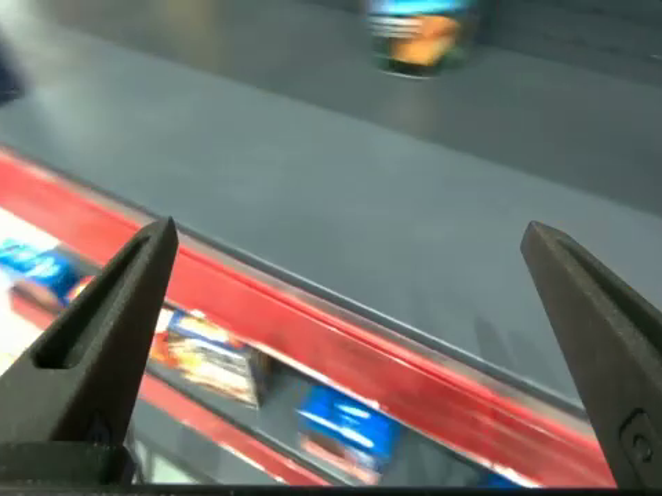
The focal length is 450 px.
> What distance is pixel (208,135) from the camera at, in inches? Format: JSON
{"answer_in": 12.7}
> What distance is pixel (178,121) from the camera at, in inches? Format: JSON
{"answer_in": 13.0}
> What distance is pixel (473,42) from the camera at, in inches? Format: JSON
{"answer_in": 15.5}
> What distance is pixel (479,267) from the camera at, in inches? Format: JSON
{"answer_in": 10.3}
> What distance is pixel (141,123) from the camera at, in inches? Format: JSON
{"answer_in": 12.9}
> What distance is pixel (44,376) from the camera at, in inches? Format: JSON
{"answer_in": 2.8}
